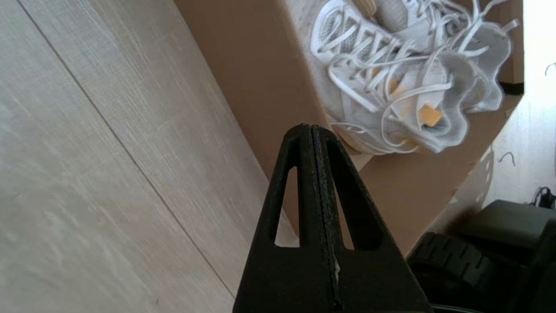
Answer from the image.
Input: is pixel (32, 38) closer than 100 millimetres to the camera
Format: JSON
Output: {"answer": false}
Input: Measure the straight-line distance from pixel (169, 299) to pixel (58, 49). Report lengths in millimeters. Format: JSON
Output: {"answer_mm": 223}
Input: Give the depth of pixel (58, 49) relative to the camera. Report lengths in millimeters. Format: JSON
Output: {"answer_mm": 239}
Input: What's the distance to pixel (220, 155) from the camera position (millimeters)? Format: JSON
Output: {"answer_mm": 336}
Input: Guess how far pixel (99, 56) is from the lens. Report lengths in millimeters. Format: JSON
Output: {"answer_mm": 256}
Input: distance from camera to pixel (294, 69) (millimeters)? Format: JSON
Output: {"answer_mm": 243}
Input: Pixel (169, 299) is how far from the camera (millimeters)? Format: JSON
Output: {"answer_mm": 330}
